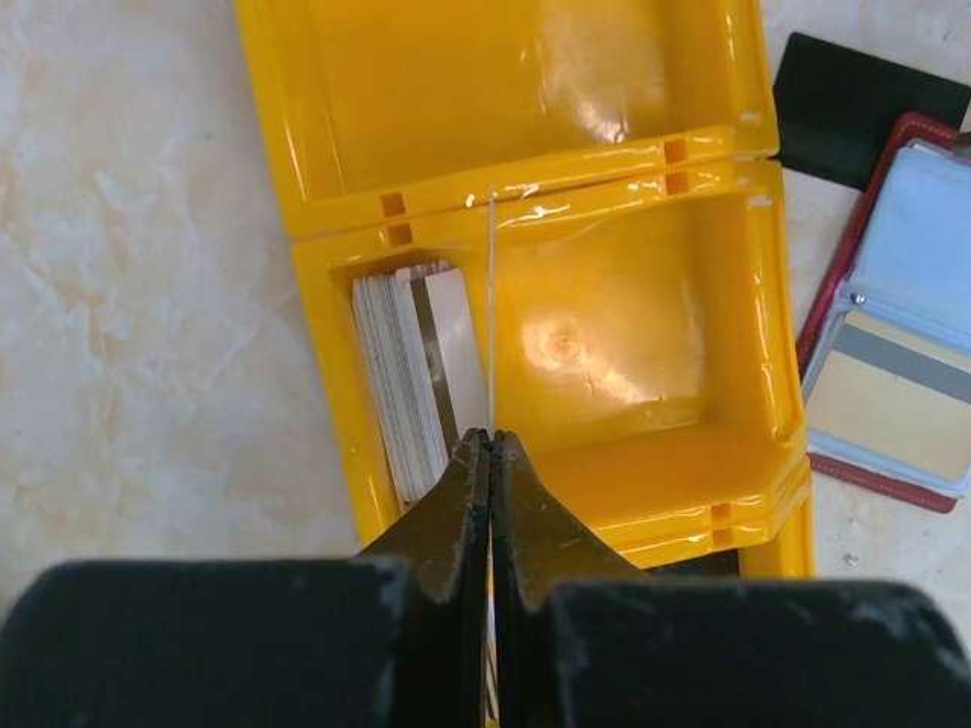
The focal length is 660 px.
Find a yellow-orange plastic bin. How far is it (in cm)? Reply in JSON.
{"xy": [443, 99], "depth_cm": 26.7}
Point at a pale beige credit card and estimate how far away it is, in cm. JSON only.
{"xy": [905, 398], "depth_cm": 29.2}
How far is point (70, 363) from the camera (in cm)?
28.3
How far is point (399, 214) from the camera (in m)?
0.204
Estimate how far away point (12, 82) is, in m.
0.260
